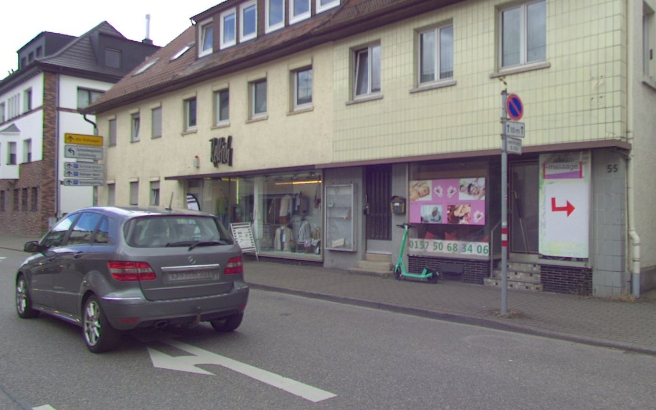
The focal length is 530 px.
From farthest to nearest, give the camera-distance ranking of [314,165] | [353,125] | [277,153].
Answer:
[277,153], [314,165], [353,125]

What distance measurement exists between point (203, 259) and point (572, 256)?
648cm

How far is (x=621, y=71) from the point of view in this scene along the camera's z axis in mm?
8362

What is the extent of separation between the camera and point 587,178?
8630 millimetres

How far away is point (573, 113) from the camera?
8.87 m

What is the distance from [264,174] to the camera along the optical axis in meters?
14.9

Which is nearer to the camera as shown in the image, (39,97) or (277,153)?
(277,153)

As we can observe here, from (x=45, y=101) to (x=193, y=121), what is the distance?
14.5 meters

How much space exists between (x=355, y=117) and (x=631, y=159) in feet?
20.7

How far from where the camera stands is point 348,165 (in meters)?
12.2

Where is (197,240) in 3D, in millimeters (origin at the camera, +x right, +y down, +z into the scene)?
(-1734, 469, 7235)

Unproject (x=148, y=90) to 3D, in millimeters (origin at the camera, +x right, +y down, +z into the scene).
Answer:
(-6626, -4128, 20087)

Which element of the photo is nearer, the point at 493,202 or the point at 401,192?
the point at 493,202

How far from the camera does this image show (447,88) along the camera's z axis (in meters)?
10.8

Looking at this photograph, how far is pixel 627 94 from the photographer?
27.7 feet

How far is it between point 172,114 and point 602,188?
15.4 m

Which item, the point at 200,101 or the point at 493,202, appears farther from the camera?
the point at 200,101

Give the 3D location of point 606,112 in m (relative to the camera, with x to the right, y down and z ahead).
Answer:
(4.66, -1.51, 8.47)

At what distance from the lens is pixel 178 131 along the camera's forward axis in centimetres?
1930

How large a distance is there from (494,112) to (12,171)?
3258 cm

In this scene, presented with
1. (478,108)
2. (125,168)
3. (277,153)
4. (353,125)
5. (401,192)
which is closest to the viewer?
(478,108)

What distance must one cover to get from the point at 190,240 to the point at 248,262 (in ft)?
5.64

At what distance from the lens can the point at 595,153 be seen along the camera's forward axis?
8.59 meters
